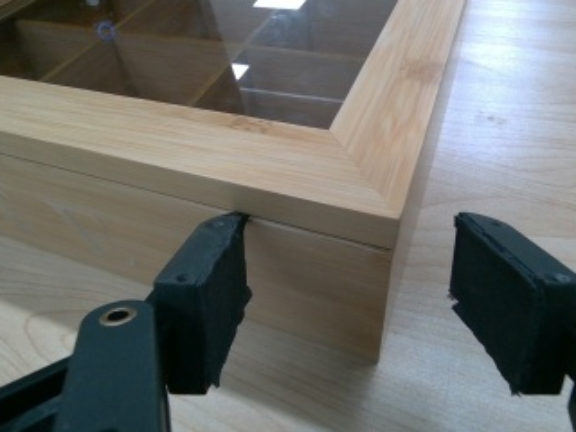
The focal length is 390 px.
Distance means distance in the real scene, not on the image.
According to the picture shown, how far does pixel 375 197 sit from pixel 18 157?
114 mm

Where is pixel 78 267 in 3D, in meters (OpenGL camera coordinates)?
(-0.101, -0.025, -0.197)

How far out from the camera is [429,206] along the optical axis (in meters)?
0.190

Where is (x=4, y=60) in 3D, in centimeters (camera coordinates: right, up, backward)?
(-14.7, 8.1, -21.5)

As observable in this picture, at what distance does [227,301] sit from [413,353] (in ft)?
0.318

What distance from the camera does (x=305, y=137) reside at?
9.4cm

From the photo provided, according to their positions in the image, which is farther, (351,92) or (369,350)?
(369,350)

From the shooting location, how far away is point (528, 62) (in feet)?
0.831

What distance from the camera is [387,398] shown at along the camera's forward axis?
0.139 meters

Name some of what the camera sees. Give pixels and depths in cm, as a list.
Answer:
- box [207, 143]: 9.6 cm

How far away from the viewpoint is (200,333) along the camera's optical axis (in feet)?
0.228

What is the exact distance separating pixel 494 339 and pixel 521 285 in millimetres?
16

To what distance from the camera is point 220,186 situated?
0.294ft

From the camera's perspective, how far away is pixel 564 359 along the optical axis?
6.6cm

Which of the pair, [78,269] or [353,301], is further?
[78,269]

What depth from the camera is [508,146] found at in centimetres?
20.7

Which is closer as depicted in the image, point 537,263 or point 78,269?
point 537,263
